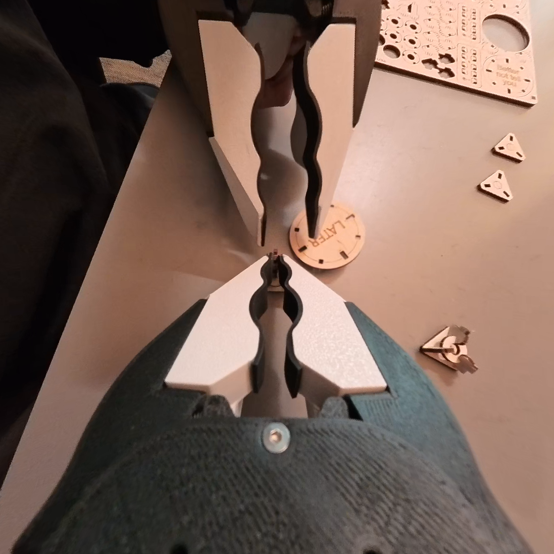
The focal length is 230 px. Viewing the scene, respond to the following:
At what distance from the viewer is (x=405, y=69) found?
0.719 feet

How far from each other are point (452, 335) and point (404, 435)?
0.140 m

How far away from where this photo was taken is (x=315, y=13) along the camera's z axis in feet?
0.336

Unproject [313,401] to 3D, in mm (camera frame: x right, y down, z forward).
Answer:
(11, 40, 74)

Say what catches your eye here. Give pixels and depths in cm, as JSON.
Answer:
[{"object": "grey table", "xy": [419, 269], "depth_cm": 17.8}, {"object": "cut-out wooden sheet", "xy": [479, 51], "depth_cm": 23.6}, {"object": "disc", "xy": [338, 243], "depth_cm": 16.9}]

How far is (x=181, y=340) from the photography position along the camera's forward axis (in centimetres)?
7.7

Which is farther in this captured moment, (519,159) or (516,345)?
(519,159)

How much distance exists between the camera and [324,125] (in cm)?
11.9

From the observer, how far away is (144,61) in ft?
0.750

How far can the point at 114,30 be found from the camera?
196 mm

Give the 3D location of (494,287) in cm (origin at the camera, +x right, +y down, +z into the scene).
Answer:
(17.0, 0.8, 18.1)

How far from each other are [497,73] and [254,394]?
372 millimetres

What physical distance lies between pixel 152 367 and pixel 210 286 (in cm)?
9.4

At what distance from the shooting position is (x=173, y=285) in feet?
0.516

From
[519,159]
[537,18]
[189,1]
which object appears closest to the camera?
[189,1]

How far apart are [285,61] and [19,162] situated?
0.560ft

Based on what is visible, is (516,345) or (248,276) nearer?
(248,276)

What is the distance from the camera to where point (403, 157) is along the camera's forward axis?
20.1 cm
